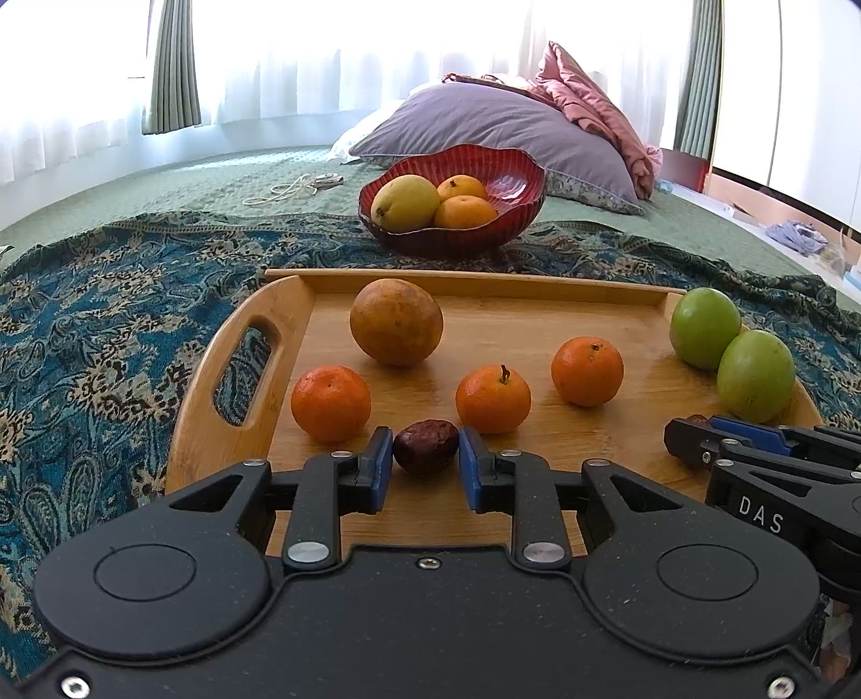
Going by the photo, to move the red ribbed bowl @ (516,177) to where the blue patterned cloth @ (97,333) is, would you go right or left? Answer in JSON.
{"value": "left"}
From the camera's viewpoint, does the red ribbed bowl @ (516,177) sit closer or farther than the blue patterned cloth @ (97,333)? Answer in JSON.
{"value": "farther"}
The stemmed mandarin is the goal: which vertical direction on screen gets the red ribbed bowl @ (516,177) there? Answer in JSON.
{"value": "down"}
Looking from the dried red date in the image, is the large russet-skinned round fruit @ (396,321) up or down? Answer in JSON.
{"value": "up"}
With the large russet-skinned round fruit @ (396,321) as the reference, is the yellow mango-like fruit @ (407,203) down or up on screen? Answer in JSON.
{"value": "up"}
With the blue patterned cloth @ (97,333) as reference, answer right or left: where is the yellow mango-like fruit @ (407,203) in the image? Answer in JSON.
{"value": "right"}
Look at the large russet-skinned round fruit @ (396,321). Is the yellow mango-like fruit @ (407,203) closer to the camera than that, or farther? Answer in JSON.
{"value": "farther"}
